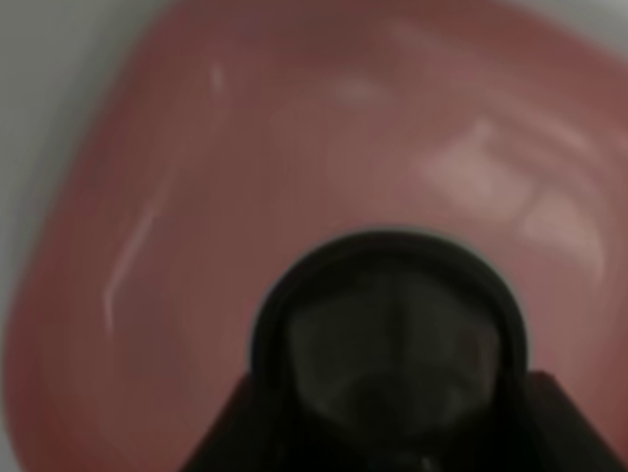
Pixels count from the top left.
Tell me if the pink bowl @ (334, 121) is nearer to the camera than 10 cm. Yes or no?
No.

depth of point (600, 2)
About 0.203 m.

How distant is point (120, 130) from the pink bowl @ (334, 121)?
About 0.043 m.

